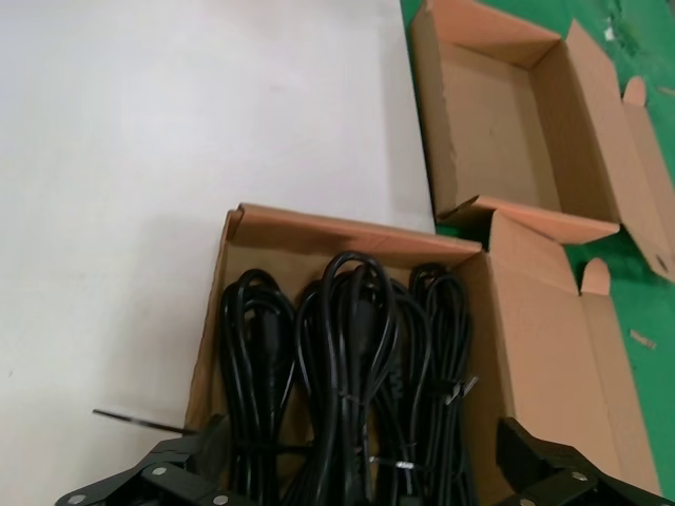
Are the camera and the spot at pixel (373,120) more than 200 millimetres apart?
yes
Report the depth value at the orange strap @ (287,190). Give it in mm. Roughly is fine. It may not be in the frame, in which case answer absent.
absent
Do you see an empty box anywhere?
yes
is the camera less than 200 millimetres away from the spot at pixel (238,33)
no
